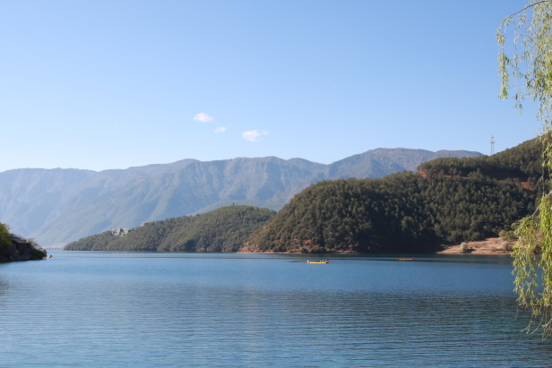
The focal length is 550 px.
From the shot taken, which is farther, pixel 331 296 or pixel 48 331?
pixel 331 296

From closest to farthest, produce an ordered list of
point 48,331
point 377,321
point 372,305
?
point 48,331 → point 377,321 → point 372,305

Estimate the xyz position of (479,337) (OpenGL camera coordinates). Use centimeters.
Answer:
(990, -752, -2780)

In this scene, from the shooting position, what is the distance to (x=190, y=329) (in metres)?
29.0

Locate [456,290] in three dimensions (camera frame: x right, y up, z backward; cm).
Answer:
(1727, -1032, -5471)

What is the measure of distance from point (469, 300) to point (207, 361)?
31088mm

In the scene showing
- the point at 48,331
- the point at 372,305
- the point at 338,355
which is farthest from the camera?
the point at 372,305

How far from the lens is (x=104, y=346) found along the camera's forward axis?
23.3 metres

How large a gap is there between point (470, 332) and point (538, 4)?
1943 centimetres

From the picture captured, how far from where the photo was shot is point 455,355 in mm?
22751

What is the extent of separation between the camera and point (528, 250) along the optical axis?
48.7ft

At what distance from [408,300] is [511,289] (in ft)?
49.3

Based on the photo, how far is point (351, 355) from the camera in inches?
885

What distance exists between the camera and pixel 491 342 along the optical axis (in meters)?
26.2

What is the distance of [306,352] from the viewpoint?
75.7 feet

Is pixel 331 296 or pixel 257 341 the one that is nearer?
pixel 257 341

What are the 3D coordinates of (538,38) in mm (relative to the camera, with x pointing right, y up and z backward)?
(6515, 3625, -14524)

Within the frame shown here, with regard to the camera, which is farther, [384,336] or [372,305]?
[372,305]

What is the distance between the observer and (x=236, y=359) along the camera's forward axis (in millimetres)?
21198

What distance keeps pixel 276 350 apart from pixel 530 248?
1207cm

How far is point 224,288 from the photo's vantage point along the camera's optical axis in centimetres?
5757

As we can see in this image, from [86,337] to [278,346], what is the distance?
30.7 ft

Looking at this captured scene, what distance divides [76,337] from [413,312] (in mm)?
22285
